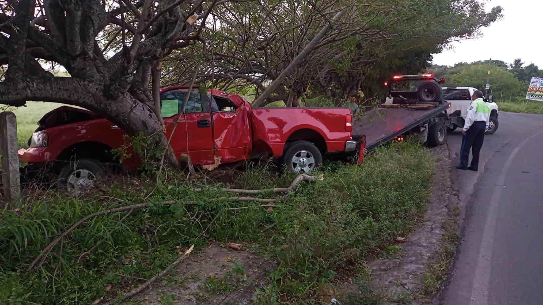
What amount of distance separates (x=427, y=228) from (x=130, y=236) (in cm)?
401

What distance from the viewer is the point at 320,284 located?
4277mm

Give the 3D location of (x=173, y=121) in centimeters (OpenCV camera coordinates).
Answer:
(-157, -50, 676)

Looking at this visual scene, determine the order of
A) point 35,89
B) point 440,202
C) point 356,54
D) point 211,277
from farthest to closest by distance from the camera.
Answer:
point 356,54
point 440,202
point 35,89
point 211,277

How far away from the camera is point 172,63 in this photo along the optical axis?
1138cm

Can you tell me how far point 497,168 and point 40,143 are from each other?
907 centimetres

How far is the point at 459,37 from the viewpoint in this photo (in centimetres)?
1823

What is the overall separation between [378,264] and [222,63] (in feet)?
24.1

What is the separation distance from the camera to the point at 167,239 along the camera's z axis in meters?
4.92

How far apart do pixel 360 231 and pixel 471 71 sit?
209ft

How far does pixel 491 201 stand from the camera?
712cm

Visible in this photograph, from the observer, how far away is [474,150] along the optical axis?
9.41 meters

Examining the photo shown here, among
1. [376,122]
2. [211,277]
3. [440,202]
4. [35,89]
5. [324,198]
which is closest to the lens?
[211,277]

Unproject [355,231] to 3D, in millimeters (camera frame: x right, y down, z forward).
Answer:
(1029, 962, 5168)

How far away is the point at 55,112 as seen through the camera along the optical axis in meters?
6.55

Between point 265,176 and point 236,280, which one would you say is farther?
point 265,176

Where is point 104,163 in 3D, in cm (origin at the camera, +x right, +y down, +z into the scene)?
(-254, 17, 644)

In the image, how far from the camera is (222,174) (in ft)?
23.6

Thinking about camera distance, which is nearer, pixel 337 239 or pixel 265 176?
pixel 337 239

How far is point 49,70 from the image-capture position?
730 centimetres

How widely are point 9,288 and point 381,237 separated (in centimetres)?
408

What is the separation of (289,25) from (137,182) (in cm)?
579

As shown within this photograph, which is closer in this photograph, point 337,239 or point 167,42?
point 337,239
